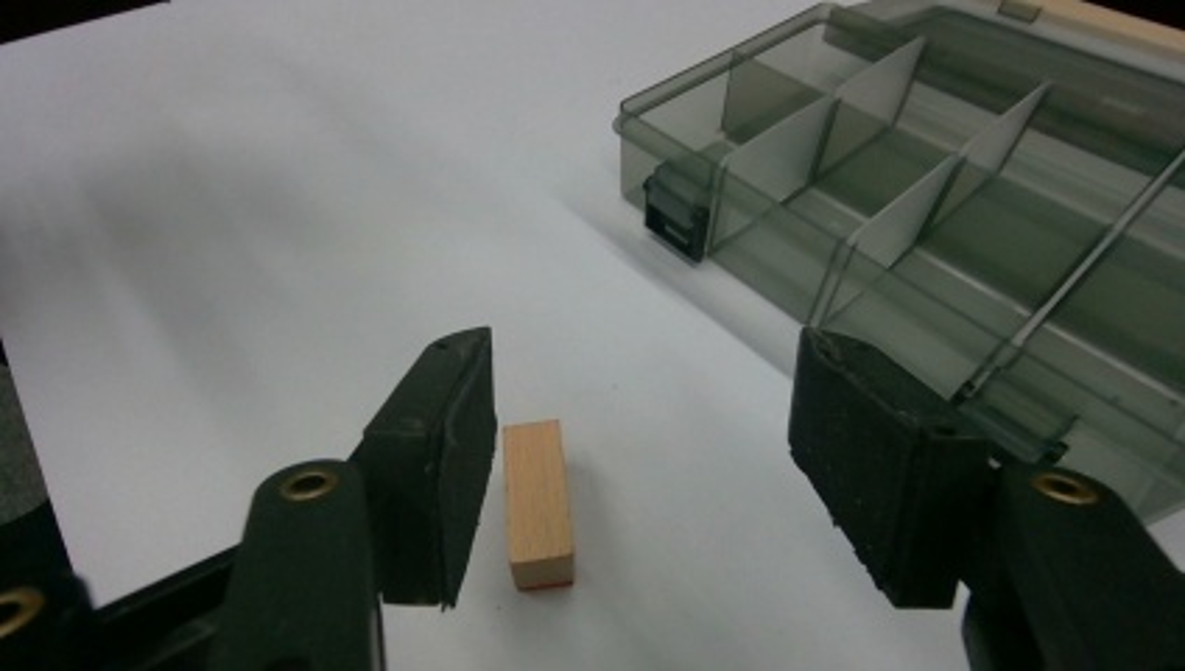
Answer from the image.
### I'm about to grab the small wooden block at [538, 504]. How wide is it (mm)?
14 millimetres

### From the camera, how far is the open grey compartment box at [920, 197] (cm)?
19.3 centimetres

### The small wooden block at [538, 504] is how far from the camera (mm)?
142 millimetres

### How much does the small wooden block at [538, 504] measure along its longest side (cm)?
4.1 centimetres

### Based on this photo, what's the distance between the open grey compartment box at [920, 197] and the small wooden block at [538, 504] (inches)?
6.0 inches

